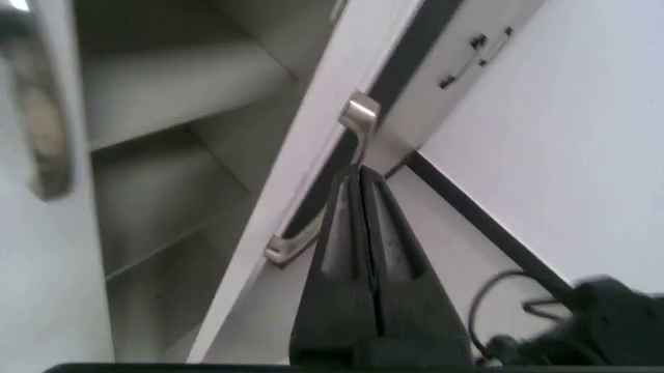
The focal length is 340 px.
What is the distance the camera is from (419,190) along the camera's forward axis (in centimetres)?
117.2

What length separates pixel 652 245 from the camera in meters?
0.839
